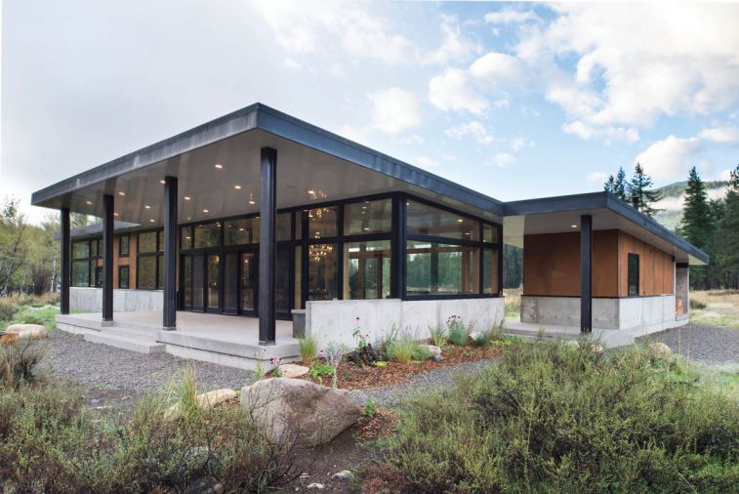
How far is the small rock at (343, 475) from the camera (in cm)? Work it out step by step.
Edge pixels: (332, 475), (355, 475)
Real size ≈ 16.3 cm
Apparent size = 355 - 332 = 23 px
Focal length ≈ 420 px
Distance = focal length × real size / apparent size = 420 × 16.3 / 23 = 297.7 cm
